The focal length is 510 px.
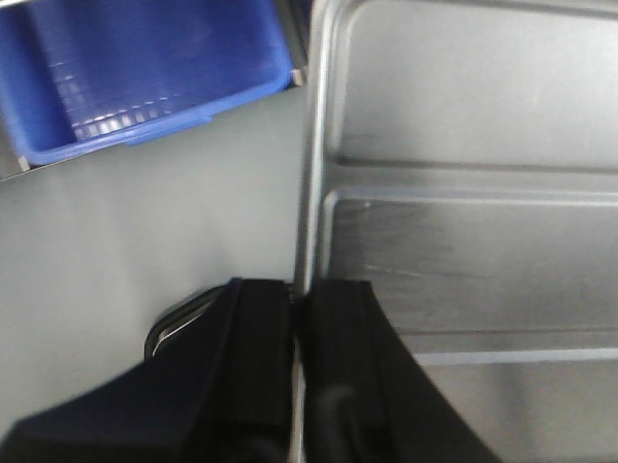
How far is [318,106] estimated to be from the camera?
124 mm

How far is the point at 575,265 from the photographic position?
16.1cm

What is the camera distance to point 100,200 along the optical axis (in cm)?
90.7

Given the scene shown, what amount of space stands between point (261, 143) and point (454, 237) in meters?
0.799

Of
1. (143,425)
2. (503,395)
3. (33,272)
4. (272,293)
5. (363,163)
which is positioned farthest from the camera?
(33,272)

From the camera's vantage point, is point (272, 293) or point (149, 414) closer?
point (149, 414)

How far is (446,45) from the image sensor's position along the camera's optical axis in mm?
133

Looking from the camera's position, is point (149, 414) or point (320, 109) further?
point (320, 109)

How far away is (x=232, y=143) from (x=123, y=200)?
0.225 meters

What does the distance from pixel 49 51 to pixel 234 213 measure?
1.304 feet

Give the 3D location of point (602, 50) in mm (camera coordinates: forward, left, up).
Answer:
(141, -80, 50)

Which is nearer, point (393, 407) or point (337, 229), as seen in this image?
point (393, 407)

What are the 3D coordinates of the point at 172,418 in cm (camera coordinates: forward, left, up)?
(6.5, 1.7, -2.3)

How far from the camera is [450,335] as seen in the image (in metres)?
0.160

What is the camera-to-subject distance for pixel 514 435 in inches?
6.73

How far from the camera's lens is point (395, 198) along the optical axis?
0.144 m

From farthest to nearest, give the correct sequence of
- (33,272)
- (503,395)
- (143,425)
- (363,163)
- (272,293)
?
1. (33,272)
2. (503,395)
3. (363,163)
4. (272,293)
5. (143,425)

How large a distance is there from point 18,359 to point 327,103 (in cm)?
99.2

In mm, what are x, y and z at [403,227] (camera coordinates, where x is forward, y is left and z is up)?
(147, -27, 1)

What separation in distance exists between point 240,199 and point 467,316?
0.801 meters

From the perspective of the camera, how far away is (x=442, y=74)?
135mm

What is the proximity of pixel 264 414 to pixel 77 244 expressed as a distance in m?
0.929

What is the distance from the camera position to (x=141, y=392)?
7.2 centimetres
